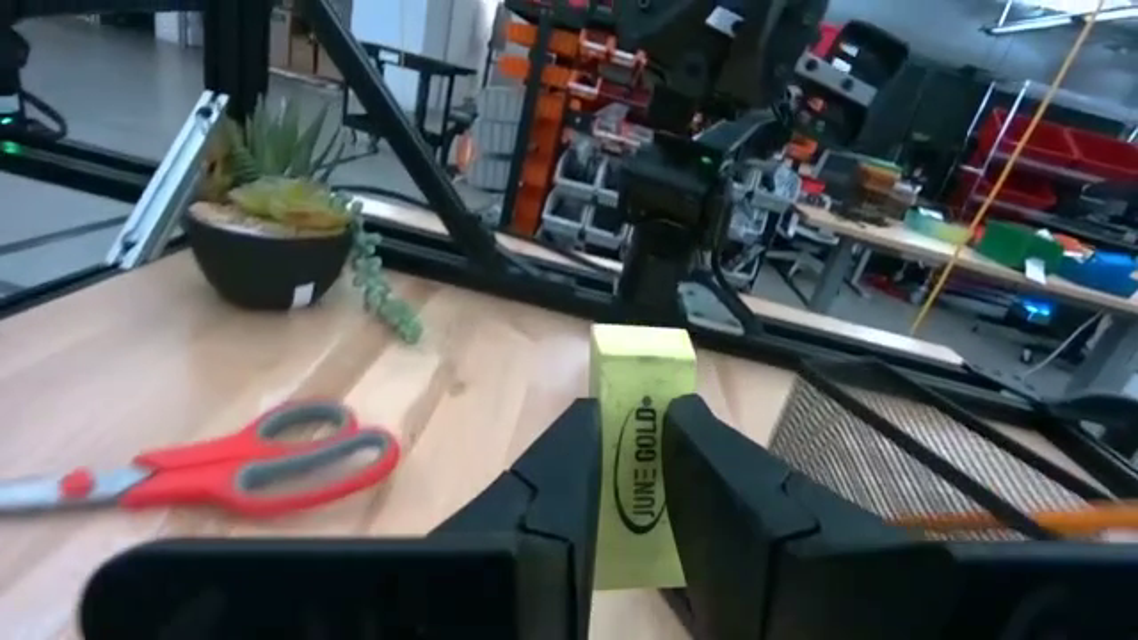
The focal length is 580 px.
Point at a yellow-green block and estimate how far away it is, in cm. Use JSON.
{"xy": [642, 443], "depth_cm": 10.3}
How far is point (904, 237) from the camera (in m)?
2.074
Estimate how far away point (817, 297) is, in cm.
239.3
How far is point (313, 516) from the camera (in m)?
0.233
